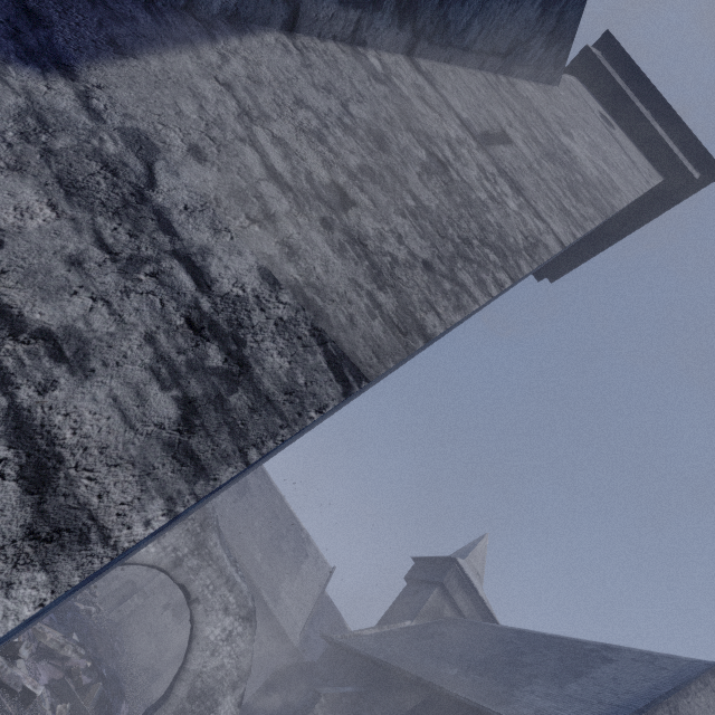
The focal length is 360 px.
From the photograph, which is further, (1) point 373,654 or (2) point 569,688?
(1) point 373,654

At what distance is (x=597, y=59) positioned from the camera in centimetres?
791

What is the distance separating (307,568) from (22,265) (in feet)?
107

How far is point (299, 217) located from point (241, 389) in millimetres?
1023

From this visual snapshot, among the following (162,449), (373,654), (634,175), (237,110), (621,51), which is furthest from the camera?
(373,654)

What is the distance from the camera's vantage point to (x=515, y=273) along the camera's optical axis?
274cm

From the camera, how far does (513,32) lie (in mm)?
4430

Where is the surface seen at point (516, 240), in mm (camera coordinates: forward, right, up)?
(2994, 1333, 978)

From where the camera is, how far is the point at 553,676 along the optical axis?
11.4 m

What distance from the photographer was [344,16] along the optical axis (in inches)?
113

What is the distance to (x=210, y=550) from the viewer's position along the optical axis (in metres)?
8.34

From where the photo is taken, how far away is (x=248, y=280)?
1556 millimetres

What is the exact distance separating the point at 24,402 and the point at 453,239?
2.41m

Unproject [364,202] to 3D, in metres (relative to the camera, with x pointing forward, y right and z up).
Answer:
(2.21, 0.04, 0.96)

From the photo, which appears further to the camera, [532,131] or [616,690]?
[616,690]

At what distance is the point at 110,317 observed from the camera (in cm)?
122

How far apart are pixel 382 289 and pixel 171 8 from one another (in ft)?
6.97

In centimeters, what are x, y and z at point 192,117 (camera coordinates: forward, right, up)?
(182, -84, 122)

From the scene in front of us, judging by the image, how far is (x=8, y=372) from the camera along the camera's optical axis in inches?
40.6

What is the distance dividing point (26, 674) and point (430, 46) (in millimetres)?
11063

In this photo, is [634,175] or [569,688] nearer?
[634,175]

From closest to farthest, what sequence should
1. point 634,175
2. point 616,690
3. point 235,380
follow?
point 235,380 < point 634,175 < point 616,690

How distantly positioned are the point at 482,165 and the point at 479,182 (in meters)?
0.32
